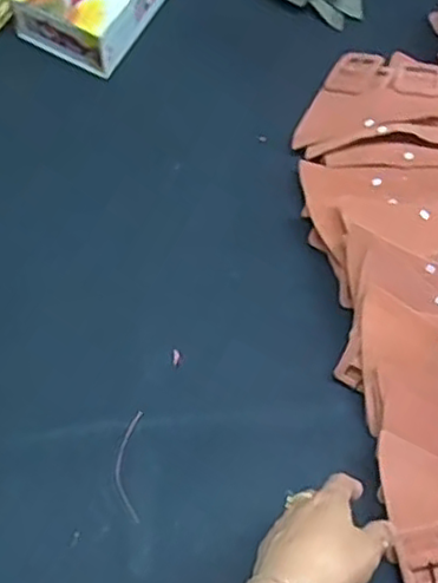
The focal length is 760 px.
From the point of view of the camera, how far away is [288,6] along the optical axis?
2.585ft

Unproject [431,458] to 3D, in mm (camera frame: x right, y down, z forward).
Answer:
(166, 130, 600)

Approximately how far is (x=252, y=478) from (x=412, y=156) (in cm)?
32.9

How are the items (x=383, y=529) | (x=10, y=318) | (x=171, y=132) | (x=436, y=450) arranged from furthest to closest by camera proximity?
(x=171, y=132) → (x=10, y=318) → (x=436, y=450) → (x=383, y=529)

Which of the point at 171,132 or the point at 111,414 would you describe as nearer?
the point at 111,414

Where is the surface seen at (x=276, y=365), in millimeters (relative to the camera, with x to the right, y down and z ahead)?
(50, 64, 668)

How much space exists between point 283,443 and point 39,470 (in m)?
0.205

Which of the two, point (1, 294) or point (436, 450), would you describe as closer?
point (436, 450)

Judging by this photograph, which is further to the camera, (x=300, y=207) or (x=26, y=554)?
(x=300, y=207)

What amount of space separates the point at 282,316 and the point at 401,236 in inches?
4.98

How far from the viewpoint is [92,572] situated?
610 millimetres

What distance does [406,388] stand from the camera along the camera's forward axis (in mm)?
622

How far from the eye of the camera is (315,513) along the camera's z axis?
0.493 metres

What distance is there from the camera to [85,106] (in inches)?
29.81

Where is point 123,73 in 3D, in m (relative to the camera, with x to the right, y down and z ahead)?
(-0.096, -0.219, 0.761)

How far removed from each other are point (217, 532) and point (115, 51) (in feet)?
1.470

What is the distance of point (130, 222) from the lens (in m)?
0.720

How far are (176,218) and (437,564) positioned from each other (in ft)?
1.213

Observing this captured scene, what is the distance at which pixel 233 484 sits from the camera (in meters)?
0.635

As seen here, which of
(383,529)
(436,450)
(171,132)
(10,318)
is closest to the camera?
(383,529)

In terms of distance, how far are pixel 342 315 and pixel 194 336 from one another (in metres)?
0.133

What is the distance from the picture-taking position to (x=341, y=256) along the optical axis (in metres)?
0.676

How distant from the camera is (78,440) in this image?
0.645m
